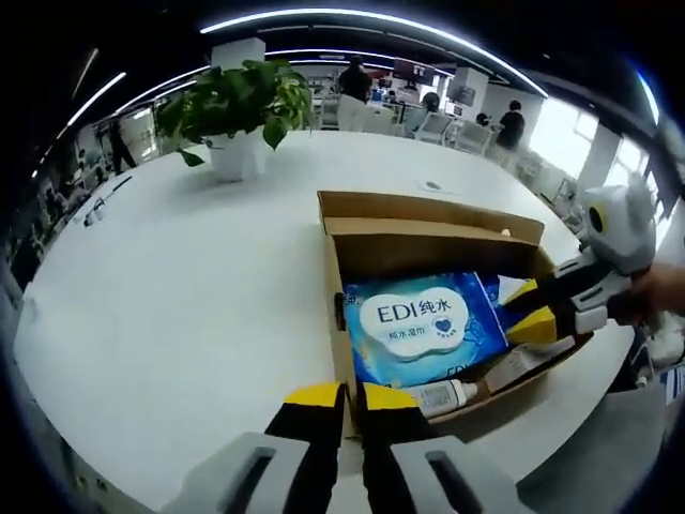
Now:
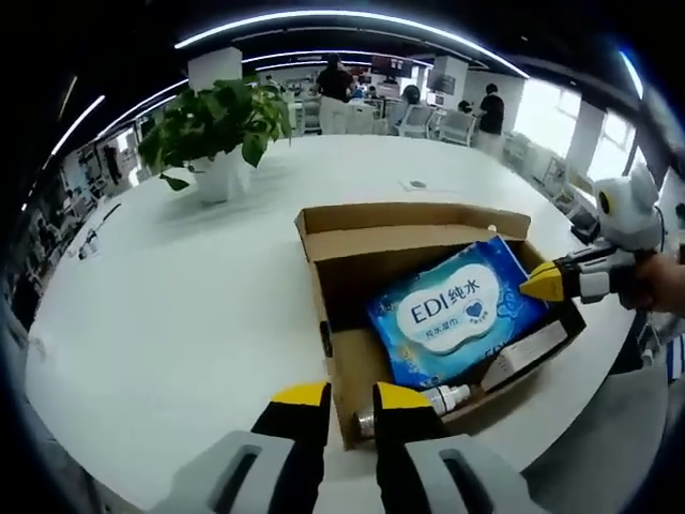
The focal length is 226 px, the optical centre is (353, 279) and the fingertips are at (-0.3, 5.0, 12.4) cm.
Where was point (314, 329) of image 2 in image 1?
[321, 309]
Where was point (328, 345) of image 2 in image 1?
[341, 318]
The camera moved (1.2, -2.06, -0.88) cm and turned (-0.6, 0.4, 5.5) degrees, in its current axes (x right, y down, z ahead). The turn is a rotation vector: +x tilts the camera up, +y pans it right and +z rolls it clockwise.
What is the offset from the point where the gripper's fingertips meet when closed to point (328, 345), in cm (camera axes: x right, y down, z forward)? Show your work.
In image 1: (341, 318)
Lens distortion: too large to triangulate
Estimated depth ≈ 15.6 cm
Right of the camera ≈ -1.8 cm
Down from the camera ≈ 4.7 cm
Offset = (right, down, depth) − fingertips = (-1.8, 4.7, 15.6) − (-0.3, 5.0, 12.4) = (-1.5, -0.3, 3.2) cm
Between the fingers? no
